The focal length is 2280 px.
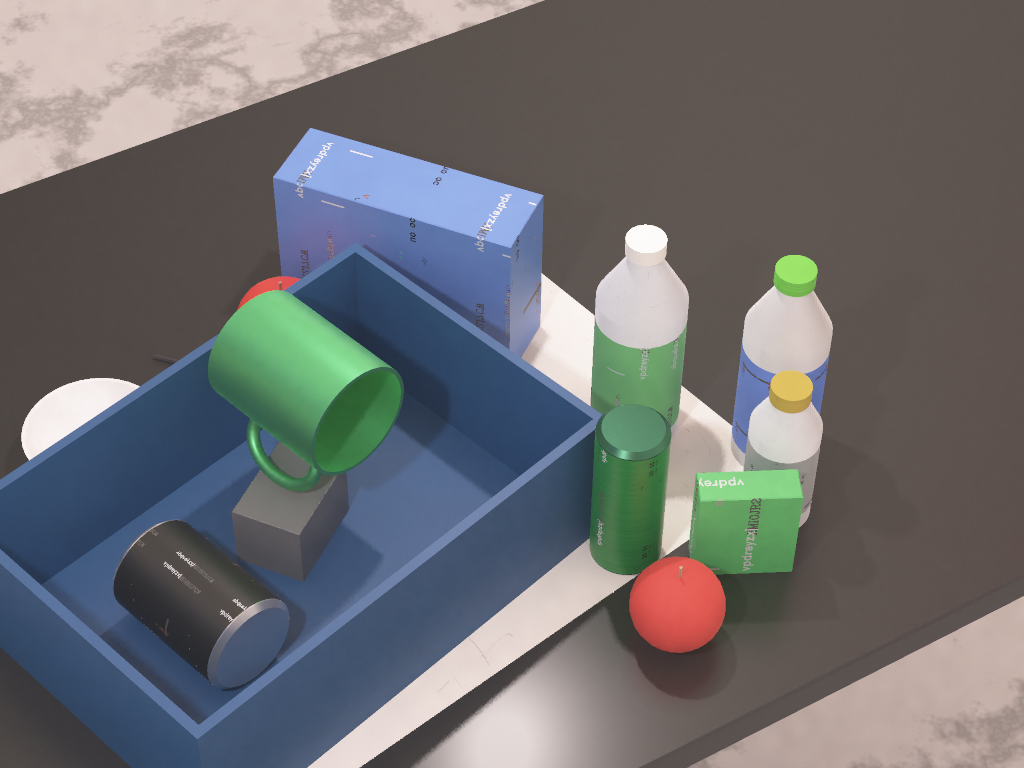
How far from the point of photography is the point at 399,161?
176.3cm

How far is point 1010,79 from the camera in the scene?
2064mm

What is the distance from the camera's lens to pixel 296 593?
1.65m

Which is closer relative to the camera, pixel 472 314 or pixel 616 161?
pixel 472 314

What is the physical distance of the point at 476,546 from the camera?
1.56 metres

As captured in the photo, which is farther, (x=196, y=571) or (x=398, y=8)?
(x=398, y=8)

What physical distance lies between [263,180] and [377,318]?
265 millimetres

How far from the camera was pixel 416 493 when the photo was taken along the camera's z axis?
67.47 inches

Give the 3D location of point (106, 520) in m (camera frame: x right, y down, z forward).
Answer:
(-0.297, 0.100, 1.669)

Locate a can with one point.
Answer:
[629, 488]

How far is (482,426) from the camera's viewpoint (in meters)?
1.73

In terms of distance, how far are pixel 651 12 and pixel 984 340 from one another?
1.626ft

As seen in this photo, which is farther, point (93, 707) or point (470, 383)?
point (470, 383)

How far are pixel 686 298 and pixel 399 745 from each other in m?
0.39

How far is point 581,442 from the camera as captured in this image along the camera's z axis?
1597 mm

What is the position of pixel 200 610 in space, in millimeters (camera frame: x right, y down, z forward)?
(-212, 154, 1549)

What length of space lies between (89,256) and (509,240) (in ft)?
1.31

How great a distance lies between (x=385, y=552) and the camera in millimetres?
1674
